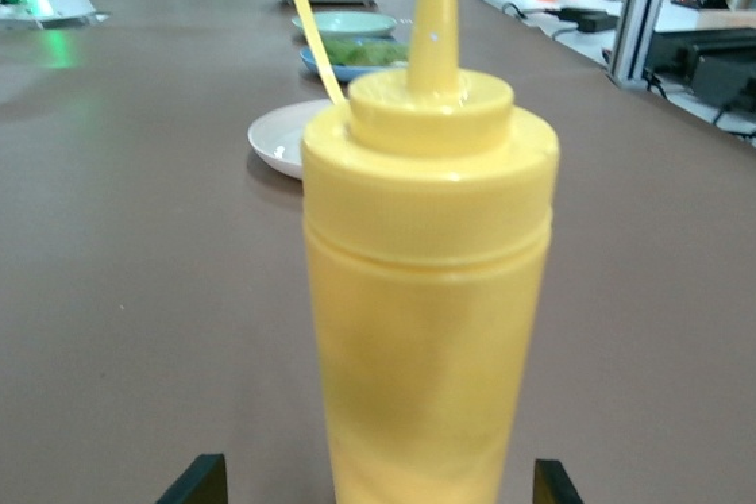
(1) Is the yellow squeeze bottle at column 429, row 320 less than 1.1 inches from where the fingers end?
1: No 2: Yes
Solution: 1: No
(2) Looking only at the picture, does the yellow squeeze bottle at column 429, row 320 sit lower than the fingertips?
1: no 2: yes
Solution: 1: no
